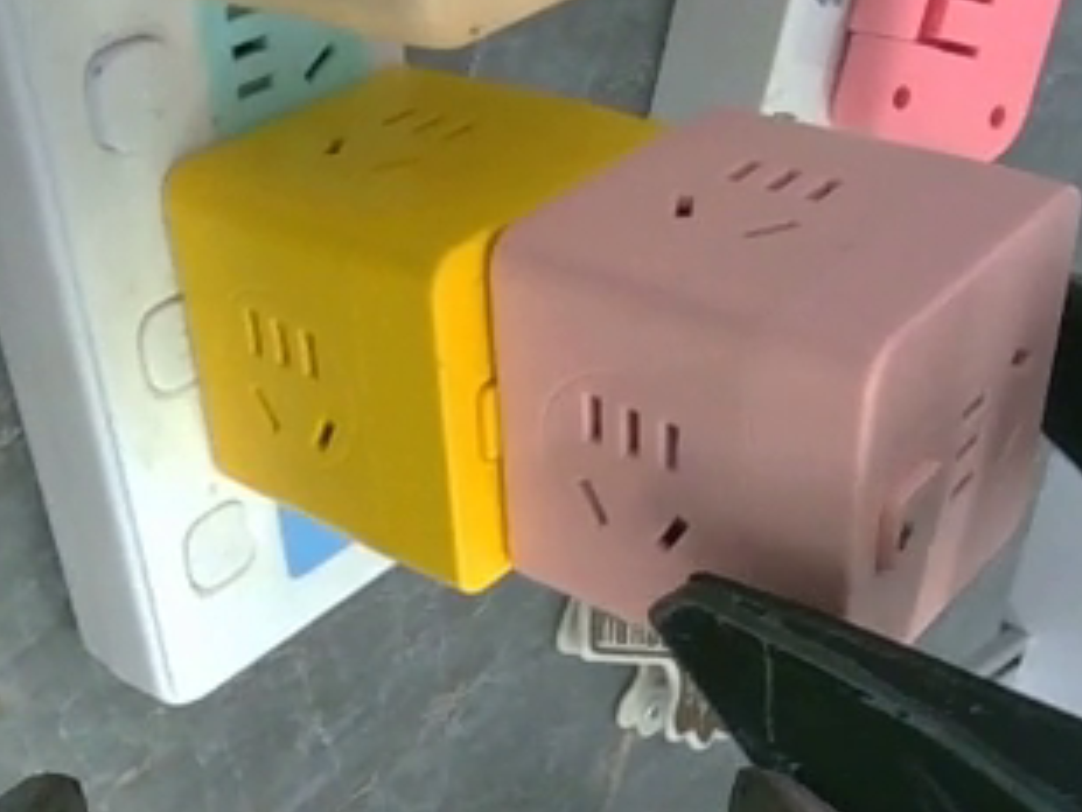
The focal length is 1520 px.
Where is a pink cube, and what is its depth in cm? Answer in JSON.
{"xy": [782, 295], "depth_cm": 18.7}
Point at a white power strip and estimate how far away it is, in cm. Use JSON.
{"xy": [71, 50], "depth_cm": 21.6}
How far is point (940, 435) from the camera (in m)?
0.20
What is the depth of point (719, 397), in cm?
19.2
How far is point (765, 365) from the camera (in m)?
0.18
